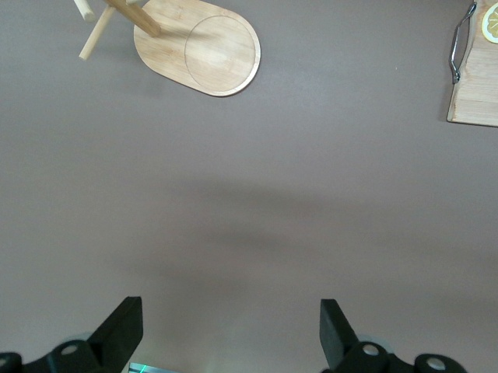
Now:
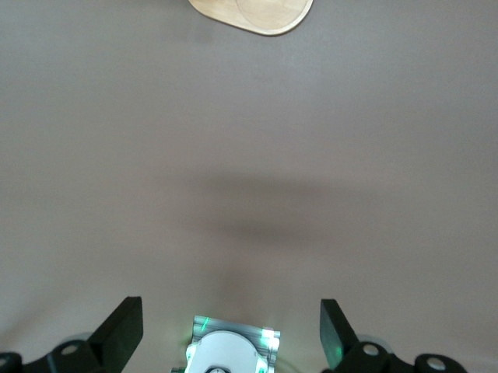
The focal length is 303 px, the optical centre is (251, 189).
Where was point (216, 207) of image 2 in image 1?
[159, 254]
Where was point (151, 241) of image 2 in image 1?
[91, 284]
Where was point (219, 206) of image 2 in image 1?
[162, 253]
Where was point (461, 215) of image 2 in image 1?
[392, 274]
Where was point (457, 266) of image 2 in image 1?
[389, 323]
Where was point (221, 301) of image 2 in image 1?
[160, 348]
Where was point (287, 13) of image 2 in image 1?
[233, 78]
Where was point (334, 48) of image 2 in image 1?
[276, 113]
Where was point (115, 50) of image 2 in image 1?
[66, 96]
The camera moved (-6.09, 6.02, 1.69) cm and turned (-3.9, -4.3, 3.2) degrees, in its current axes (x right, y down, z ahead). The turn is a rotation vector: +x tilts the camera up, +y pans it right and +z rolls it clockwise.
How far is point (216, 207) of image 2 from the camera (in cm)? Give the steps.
Match in image 1: (159, 254)
Lens distortion: small
Without the rotation = (159, 254) rotated by (3.9, 4.3, -3.2) degrees = (187, 236)
Shift in x = 187 - 216 = -29 px
Pixels from centre = 187 - 251 = -64 px
Depth = (focal length * move right - pixels from centre * move ahead) / shift = (303 * (-6.09) - (-64) * 1.69) / (-29) = (-1845.27 - (-108.16)) / (-29) = -1737.11 / (-29) = 59.9 cm
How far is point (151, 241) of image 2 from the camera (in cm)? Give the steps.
Match in image 1: (91, 284)
Lens distortion: small
Without the rotation = (91, 284) rotated by (3.9, 4.3, -3.2) degrees = (126, 267)
Shift in y = 267 - 241 = 26 px
Pixels from centre = 267 - 189 = 78 px
Depth = (focal length * move down - pixels from centre * move ahead) / shift = (303 * 6.02 - 78 * 1.69) / 26 = (1824.06 - 131.82) / 26 = 1692.24 / 26 = 65.1 cm
